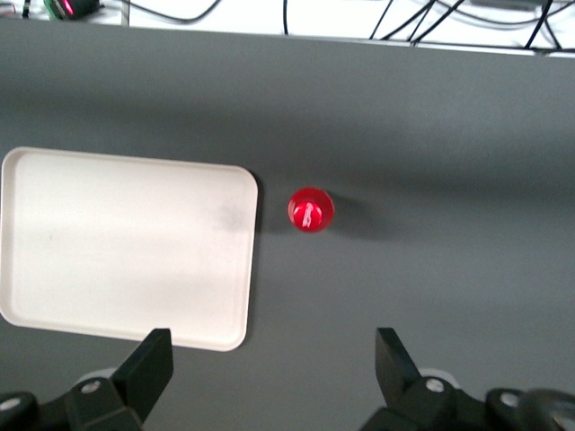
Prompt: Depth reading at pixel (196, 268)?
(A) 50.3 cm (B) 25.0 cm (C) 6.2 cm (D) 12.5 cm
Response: A

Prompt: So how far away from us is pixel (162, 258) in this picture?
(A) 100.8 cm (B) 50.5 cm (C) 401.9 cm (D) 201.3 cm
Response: B

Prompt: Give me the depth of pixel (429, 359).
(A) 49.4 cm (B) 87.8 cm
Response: A

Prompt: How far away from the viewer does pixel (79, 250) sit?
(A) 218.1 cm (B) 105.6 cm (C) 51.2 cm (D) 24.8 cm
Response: C

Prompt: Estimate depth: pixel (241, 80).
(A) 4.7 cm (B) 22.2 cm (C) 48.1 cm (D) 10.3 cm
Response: C

